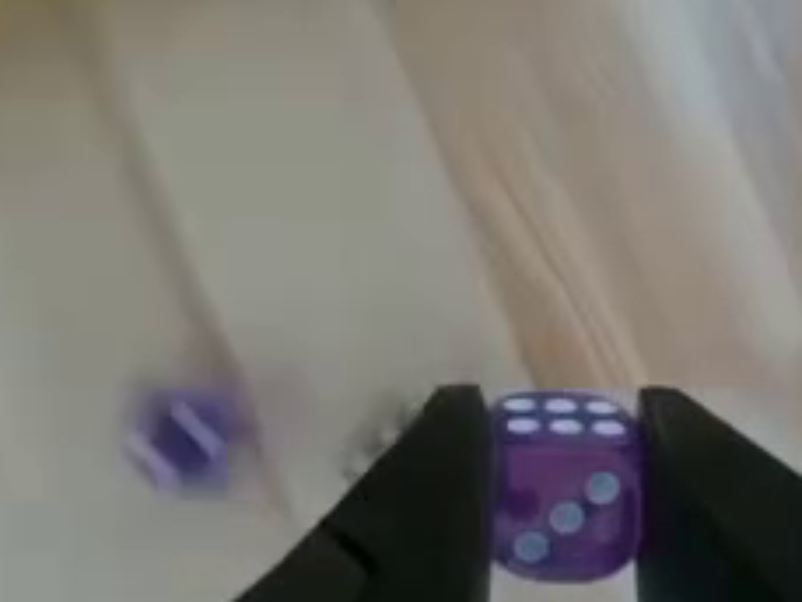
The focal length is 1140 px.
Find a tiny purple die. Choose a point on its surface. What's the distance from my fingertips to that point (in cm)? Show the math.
Where the fingertips would meet: at (566, 433), depth ≈ 10.9 cm
Tiny purple die: at (565, 432), depth ≈ 9.9 cm
Ahead = object depth - fingertip depth = 9.9 - 10.9 = -1.0 cm
Right of the fingertips ≈ -0.1 cm
Down from the fingertips ≈ -0.2 cm
Straight-line distance = sqrt(ahead^2 + right^2 + down^2) = sqrt((-1.0)^2 + (-0.1)^2 + (-0.2)^2) = 1.0 cm
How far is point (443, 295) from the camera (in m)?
0.180
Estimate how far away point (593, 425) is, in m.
0.100
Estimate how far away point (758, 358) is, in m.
0.178
